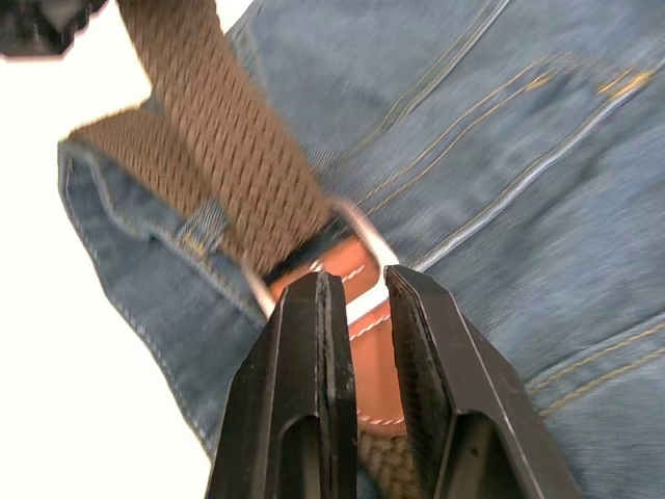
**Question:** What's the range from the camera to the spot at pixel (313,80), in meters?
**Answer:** Approx. 0.234 m.

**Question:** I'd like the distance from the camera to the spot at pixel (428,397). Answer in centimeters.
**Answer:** Approx. 6.6 cm.

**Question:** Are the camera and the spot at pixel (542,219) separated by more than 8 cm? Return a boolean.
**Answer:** True

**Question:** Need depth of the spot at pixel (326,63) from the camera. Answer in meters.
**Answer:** Approx. 0.239 m.

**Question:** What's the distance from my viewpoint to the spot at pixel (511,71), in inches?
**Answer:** Approx. 7.5 in.

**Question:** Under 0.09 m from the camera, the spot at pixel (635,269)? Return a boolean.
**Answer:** False

